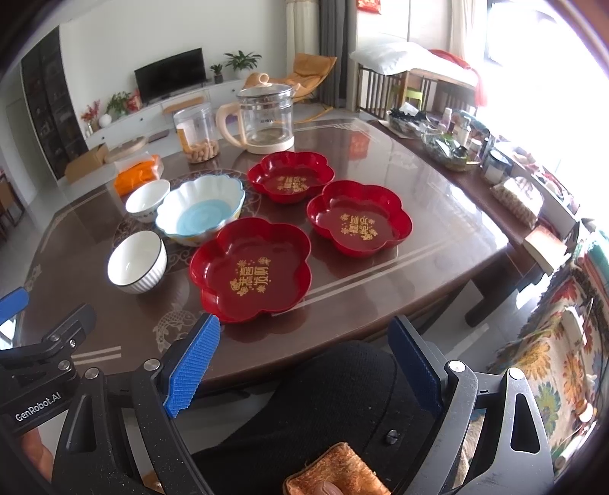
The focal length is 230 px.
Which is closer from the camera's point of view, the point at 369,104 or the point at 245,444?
the point at 245,444

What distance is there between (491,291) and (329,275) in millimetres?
716

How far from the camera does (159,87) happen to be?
1961mm

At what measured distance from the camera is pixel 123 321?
30.0cm

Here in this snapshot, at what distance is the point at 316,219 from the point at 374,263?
0.129m

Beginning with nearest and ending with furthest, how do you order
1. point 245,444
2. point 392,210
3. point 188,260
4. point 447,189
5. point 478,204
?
point 245,444 → point 188,260 → point 392,210 → point 447,189 → point 478,204

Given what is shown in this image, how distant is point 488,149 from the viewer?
67.7 cm

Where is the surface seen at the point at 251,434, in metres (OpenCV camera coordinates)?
(-0.057, 0.209, 0.204)

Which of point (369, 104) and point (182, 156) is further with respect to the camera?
point (369, 104)

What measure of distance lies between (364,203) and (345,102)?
8.409 feet

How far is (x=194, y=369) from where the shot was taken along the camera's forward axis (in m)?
0.082

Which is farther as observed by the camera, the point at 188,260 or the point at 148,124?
the point at 148,124

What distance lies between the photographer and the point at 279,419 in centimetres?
20.6

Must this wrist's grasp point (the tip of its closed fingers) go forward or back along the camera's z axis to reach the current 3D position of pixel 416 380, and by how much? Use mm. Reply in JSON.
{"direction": "back", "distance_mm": 52}

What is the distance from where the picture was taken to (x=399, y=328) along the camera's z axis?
0.099m

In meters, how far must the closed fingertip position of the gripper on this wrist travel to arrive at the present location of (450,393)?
0.088

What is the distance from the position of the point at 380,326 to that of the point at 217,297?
24.0 cm

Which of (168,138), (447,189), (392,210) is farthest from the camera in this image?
(168,138)

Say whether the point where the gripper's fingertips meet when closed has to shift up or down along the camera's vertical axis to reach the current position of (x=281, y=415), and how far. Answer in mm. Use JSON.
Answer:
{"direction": "down", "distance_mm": 140}

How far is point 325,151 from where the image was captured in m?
0.616

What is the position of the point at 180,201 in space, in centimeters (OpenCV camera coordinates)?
(-25.5, -10.6, 44.2)

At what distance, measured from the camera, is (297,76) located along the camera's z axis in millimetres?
1934

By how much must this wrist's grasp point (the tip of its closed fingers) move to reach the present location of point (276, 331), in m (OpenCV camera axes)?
(-0.034, 0.069, 0.172)

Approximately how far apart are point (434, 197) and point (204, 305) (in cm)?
52.7

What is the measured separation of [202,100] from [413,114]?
2.394 metres

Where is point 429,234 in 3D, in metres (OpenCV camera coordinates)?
(0.250, -0.034, 0.407)

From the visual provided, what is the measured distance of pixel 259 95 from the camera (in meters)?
0.478
